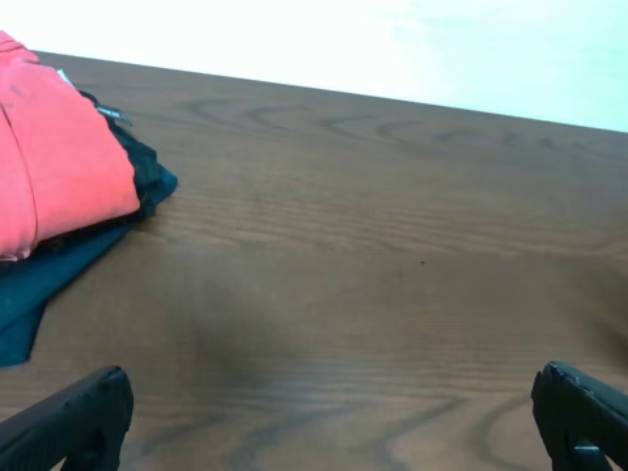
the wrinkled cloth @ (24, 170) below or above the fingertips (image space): above
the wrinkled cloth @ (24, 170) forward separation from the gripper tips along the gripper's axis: 0.21m
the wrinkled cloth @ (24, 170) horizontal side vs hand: left
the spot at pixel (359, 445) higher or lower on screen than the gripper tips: lower
